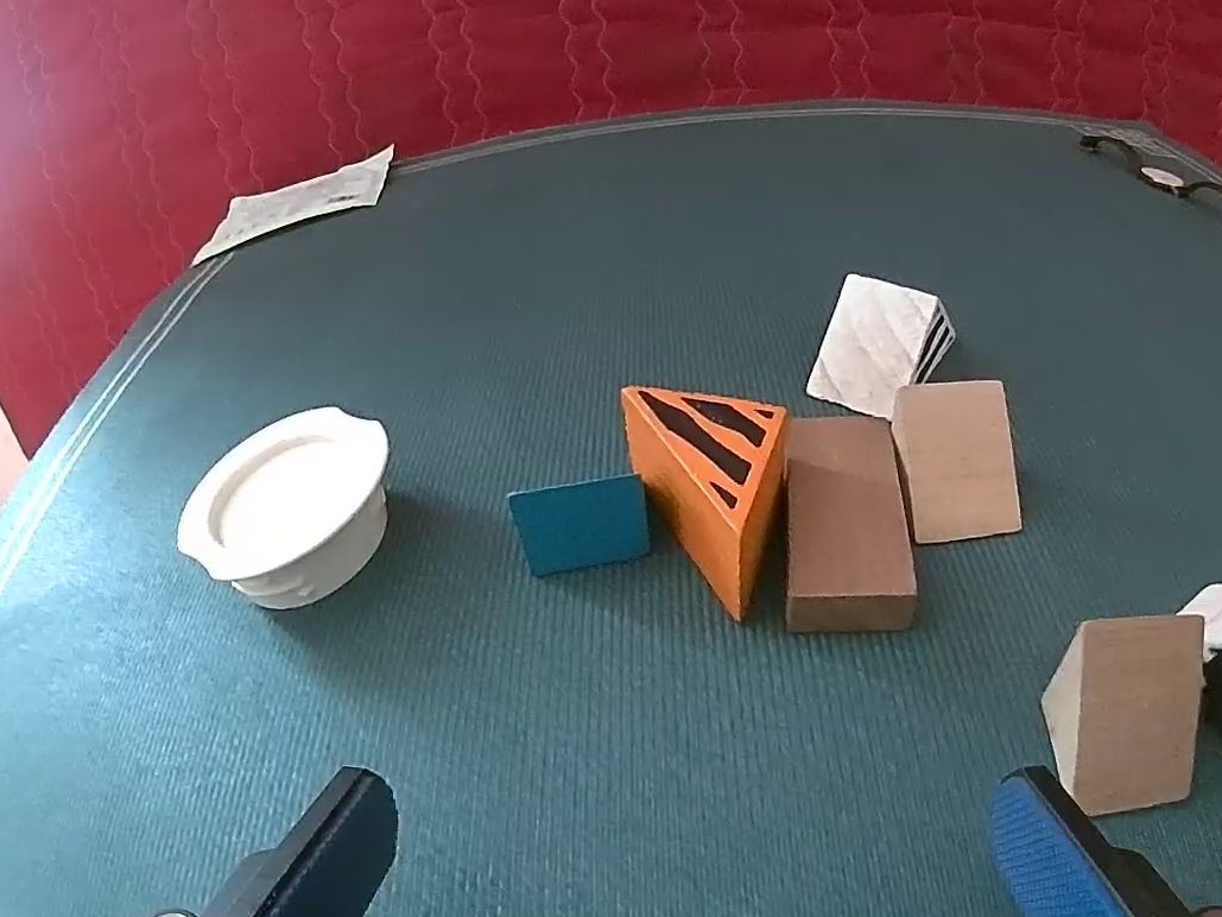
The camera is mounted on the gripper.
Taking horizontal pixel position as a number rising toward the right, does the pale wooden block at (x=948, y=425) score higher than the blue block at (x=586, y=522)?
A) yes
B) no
A
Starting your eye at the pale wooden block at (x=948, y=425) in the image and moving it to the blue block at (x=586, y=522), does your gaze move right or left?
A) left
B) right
A
